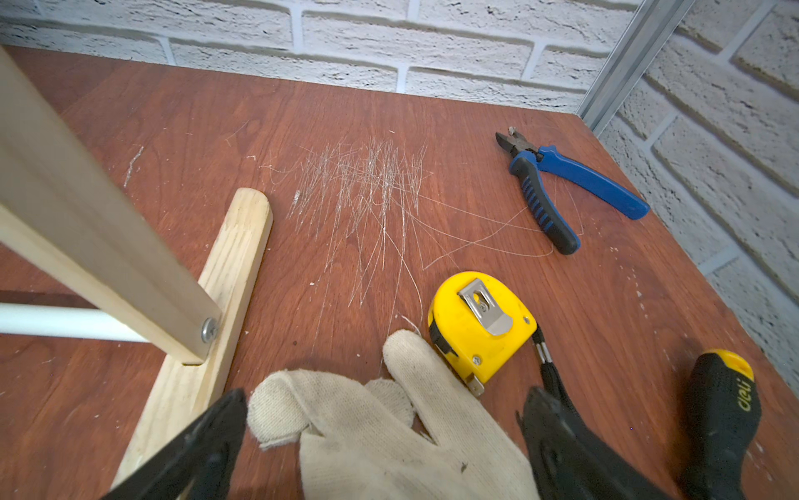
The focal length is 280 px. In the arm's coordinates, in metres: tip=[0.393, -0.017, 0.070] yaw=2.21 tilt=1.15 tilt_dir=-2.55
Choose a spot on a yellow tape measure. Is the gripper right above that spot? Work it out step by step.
Yellow tape measure: pixel (475, 324)
Going straight down, the gripper lands at: (374, 431)
Gap right in the image ≈ 0.058 m
Gap up in the image ≈ 0.051 m
Image right, in the arm's axes = (cos(yaw), sin(yaw)) = (cos(2.21), sin(2.21)) = (-0.597, 0.803)
Image up, in the arm's axes = (-sin(yaw), cos(yaw)) = (-0.803, -0.597)
Move = gap right × image right + gap up × image up = 0.058 × (-0.597, 0.803) + 0.051 × (-0.803, -0.597) = (-0.076, 0.016) m
New position = tip + move = (0.393, -0.017) + (-0.076, 0.016) = (0.317, -0.001) m
Length of the move = √((-0.076)² + 0.016²) = 0.078 m
Lined up (within 0.02 m)? 0.078 ≥ 0.02, so no
